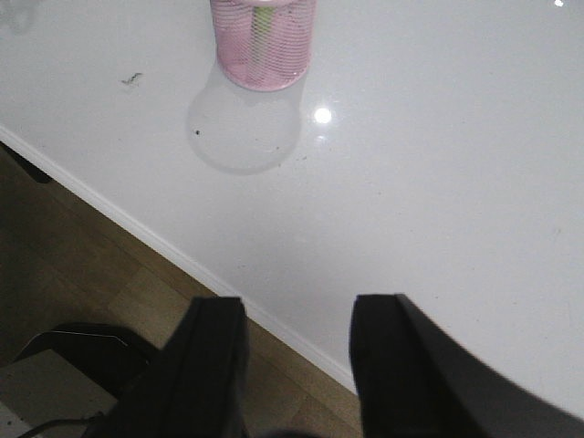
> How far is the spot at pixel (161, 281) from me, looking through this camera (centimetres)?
Estimated at 107.4 cm.
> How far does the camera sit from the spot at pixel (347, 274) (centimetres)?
It's 32.7 cm away.
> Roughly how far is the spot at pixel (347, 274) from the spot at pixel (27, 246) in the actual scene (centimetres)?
Somewhere around 102.1 cm.
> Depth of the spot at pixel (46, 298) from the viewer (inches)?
Approximately 41.4 in.
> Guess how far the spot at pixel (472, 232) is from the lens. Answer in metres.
Maybe 0.343 m.
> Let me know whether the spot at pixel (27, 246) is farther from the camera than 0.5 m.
yes
